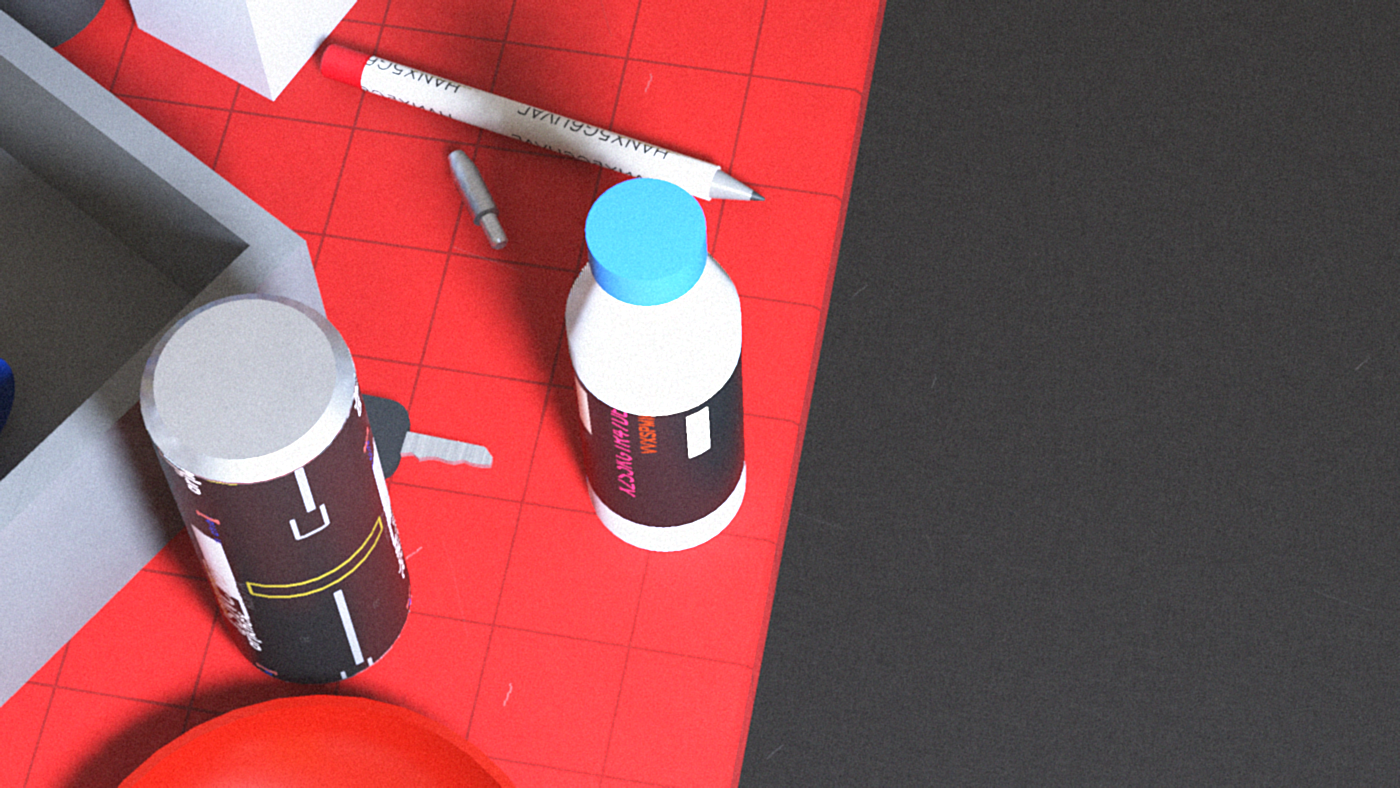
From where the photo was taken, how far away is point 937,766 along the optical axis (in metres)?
1.538

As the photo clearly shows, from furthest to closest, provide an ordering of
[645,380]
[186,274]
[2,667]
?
[186,274] > [2,667] > [645,380]

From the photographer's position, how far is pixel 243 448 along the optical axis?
73.7 centimetres

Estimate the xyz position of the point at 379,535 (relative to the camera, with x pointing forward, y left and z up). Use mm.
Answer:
(804, 85, -37)

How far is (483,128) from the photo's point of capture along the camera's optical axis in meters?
0.939

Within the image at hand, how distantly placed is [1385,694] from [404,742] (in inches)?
33.44

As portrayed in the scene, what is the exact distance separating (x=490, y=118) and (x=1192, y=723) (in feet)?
2.411

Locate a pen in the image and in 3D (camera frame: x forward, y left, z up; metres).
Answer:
[530, 124], at (0.927, 0.052, 0.082)

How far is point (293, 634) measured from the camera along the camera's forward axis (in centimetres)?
81.7

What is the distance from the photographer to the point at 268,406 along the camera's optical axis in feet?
2.435

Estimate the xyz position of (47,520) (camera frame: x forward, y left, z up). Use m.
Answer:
(0.810, 0.174, -0.034)

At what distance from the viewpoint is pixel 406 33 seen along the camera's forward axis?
95.7 centimetres

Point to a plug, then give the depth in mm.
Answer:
(477,198), 917 mm

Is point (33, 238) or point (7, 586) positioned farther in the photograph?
point (33, 238)

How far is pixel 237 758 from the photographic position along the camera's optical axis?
821 millimetres

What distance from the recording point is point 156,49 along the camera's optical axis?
0.957 m

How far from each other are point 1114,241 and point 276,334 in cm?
99.0

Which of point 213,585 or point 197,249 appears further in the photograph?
point 197,249

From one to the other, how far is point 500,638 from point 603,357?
0.113 m
